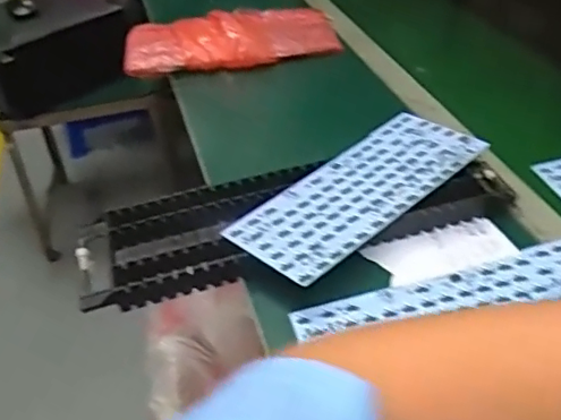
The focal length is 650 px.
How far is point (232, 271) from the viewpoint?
65.3 cm

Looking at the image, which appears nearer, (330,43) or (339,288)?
(339,288)

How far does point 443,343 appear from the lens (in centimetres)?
32.8

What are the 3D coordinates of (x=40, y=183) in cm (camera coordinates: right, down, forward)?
(-71.6, -7.8, 196.1)

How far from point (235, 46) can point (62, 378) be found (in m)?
1.486

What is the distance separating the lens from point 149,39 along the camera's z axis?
3.616 feet

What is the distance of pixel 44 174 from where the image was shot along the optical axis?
6.534 ft

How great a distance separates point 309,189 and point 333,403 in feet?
1.435

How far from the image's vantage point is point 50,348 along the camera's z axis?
2.028 meters

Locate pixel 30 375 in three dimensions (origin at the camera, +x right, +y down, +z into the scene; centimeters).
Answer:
(-77.3, 51.1, 203.4)

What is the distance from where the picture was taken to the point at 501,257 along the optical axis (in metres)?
0.651

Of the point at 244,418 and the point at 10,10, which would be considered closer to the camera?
the point at 244,418

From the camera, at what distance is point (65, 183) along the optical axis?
2.145 m

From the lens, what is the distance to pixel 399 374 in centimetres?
32.7

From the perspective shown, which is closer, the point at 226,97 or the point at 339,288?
the point at 339,288

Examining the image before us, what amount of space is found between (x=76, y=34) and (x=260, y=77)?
73.9 cm

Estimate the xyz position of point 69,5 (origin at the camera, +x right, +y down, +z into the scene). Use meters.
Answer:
(-0.606, -0.590, 1.888)

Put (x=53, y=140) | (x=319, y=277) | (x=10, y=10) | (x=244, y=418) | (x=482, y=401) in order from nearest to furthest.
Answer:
1. (x=244, y=418)
2. (x=482, y=401)
3. (x=319, y=277)
4. (x=10, y=10)
5. (x=53, y=140)

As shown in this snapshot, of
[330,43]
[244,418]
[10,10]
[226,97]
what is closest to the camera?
[244,418]

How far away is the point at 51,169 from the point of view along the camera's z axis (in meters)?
2.040

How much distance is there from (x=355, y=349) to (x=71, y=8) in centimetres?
181.2

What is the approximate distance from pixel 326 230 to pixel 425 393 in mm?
342

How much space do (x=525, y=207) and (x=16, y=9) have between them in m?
1.439
